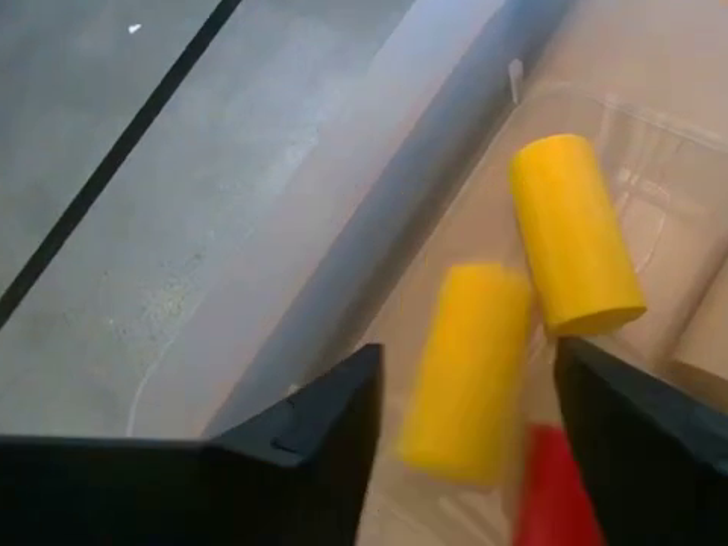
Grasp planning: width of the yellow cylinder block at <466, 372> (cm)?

3.0 centimetres.

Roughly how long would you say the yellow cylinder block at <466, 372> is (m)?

0.063 metres.

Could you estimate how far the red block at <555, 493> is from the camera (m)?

0.134 metres.

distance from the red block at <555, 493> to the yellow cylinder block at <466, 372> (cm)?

4.1 centimetres.

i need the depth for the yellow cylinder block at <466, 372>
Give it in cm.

13.6 centimetres.

